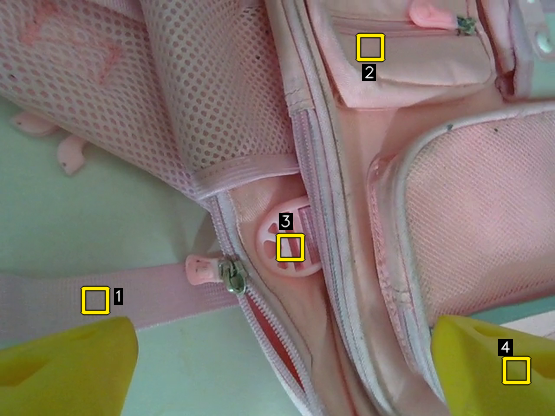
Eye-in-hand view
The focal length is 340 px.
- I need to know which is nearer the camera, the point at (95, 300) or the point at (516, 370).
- the point at (516, 370)
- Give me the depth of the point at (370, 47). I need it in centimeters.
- about 15.5 cm
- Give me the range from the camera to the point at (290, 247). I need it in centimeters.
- about 14.7 cm
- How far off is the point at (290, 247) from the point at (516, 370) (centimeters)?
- about 9.4 cm
